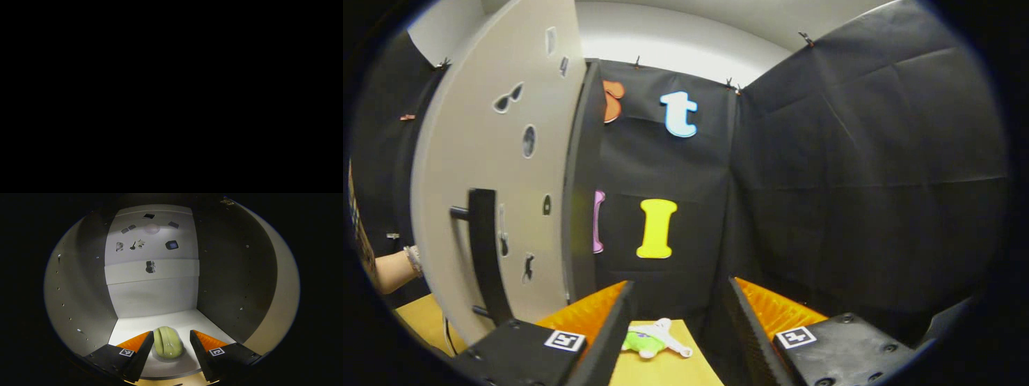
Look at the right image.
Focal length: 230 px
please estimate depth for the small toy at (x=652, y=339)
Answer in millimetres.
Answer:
576
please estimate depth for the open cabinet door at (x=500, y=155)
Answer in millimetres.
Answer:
166
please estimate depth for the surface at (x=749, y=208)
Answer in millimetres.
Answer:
957
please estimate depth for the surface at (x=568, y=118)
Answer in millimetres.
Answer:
371
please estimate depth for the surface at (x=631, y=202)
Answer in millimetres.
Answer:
958
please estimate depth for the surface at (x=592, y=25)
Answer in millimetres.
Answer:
916
